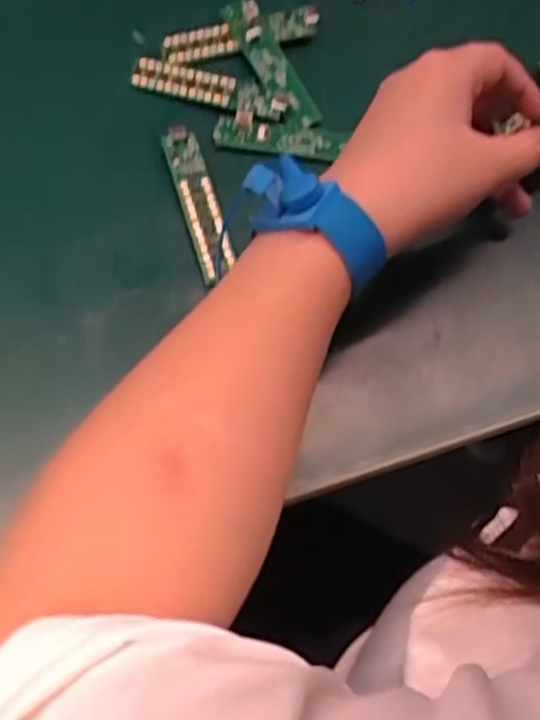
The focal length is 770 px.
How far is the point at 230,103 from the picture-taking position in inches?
15.86

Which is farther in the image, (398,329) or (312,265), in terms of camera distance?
(398,329)

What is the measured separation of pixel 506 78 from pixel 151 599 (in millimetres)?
268

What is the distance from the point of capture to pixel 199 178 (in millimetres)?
379

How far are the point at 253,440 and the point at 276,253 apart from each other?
0.247 feet

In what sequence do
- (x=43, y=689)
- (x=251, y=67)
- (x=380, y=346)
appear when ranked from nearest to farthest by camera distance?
(x=43, y=689)
(x=380, y=346)
(x=251, y=67)

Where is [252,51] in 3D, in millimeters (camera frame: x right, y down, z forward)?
(-10, -162, 422)

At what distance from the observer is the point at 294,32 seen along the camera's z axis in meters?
0.429

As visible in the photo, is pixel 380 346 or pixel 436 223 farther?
pixel 380 346

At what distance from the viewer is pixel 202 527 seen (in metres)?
0.266

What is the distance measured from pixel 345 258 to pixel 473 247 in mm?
106

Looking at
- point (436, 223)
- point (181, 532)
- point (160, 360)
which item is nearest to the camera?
point (181, 532)

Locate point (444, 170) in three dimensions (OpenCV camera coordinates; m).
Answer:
(0.070, -0.075, 0.321)

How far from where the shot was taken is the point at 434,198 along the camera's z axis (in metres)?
0.319

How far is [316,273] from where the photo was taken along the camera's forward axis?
0.298m

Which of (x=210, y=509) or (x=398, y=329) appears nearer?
(x=210, y=509)

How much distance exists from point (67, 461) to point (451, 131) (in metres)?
0.204

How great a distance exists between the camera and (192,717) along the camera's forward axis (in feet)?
0.531

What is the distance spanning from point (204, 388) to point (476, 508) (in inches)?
12.17

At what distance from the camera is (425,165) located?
32.0cm

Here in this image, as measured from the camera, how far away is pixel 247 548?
0.275 metres

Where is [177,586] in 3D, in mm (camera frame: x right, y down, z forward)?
(-32, 79, 261)

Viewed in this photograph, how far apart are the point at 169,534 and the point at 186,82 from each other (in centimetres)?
25.1
